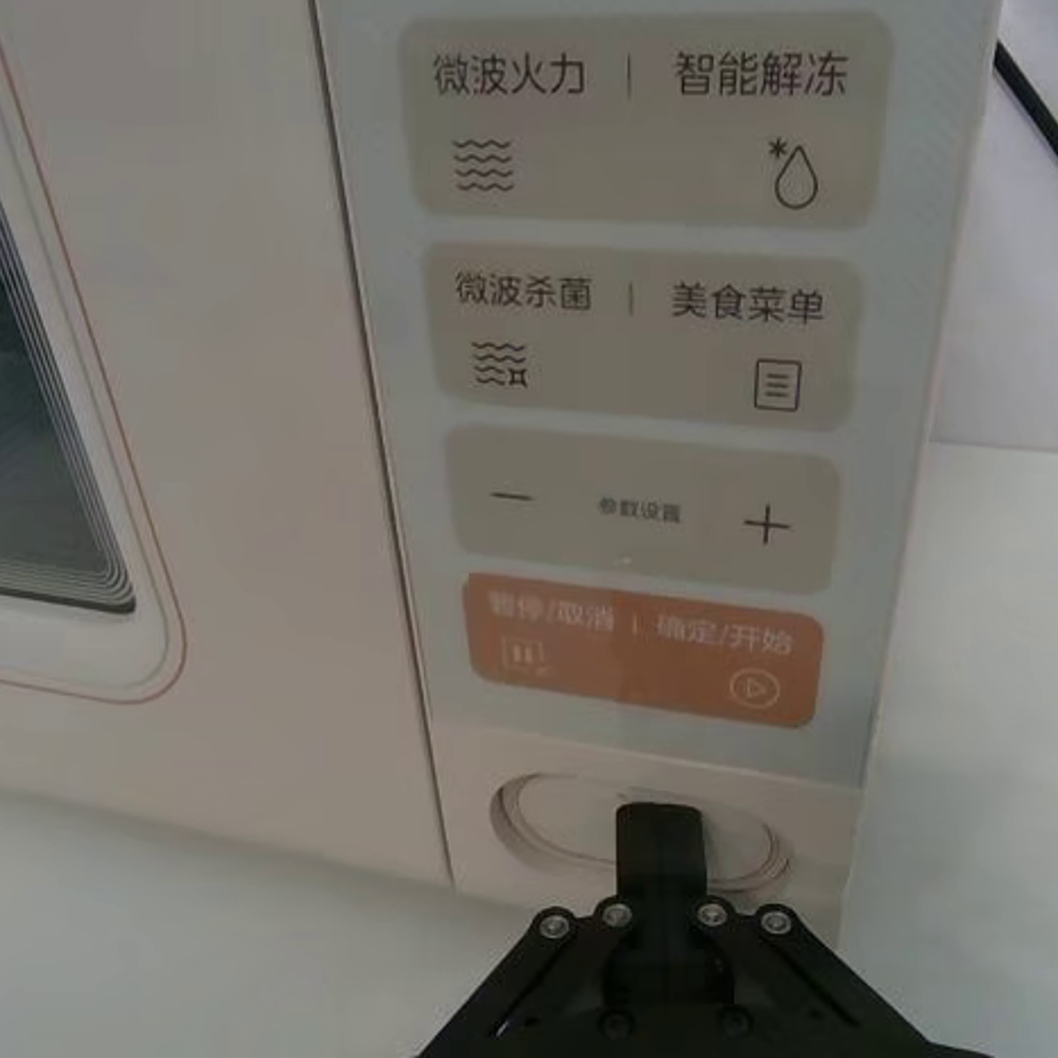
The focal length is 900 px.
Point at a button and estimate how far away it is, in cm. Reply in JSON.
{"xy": [692, 513], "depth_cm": 13.1}
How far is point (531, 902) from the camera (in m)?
0.187
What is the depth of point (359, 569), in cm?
15.3
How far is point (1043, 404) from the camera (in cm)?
41.0
